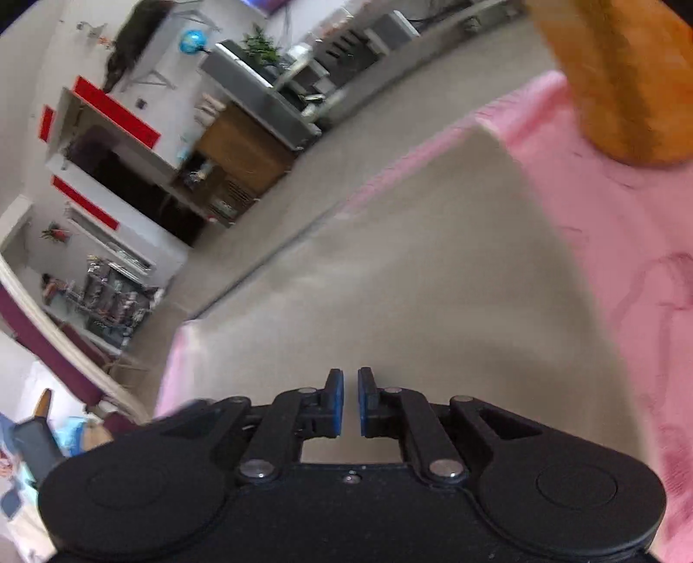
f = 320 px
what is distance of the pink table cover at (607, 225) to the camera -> That's 9.4 centimeters.
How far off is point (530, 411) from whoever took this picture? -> Around 8.8 centimeters.
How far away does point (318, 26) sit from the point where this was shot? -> Maybe 135.1 centimeters.
